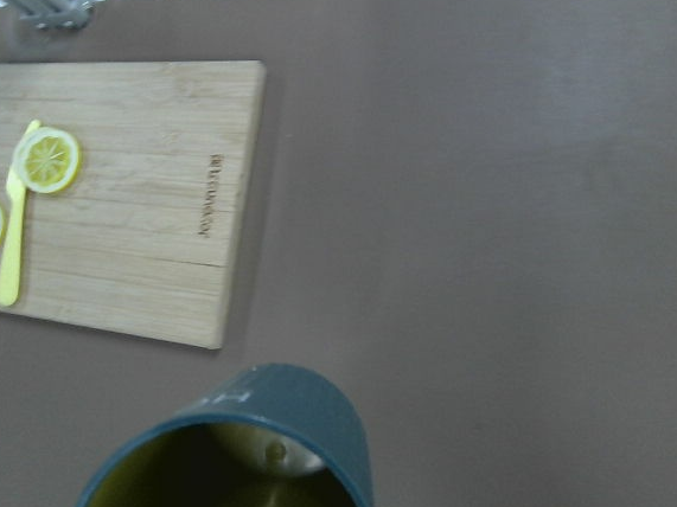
pixel [112, 197]/pixel [509, 196] farther from lens:
pixel [112, 197]
pixel [210, 252] depth estimate:
17 inches
camera range to pixel [191, 353]:
17 inches
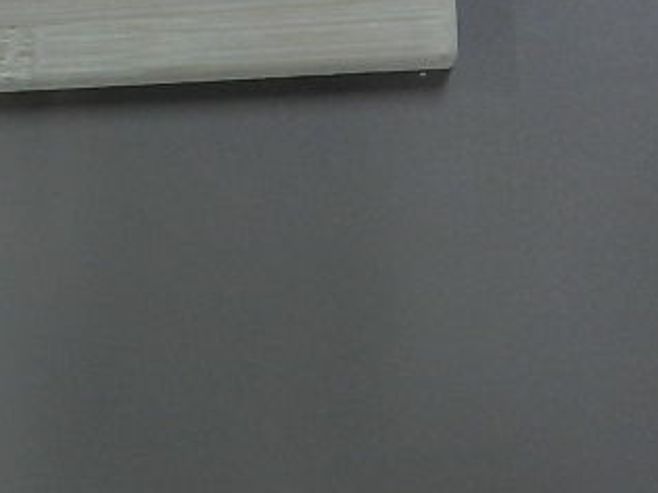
pixel [652, 310] depth estimate:
12 inches
camera range to pixel [491, 205]:
12 inches
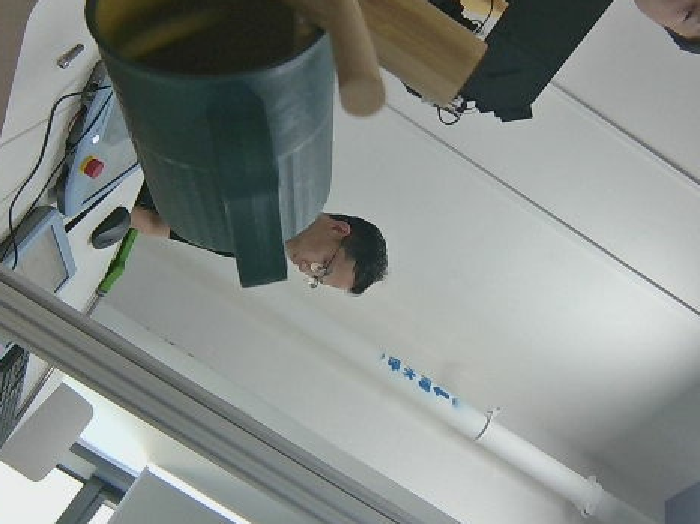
pixel [53, 98] depth estimate:
36 inches
camera range to pixel [500, 230]:
107 inches
